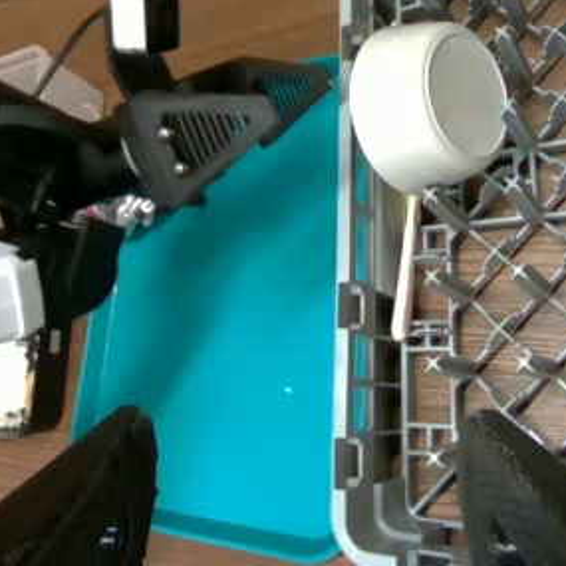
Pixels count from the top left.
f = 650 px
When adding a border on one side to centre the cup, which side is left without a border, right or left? left
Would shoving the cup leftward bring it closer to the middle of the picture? yes
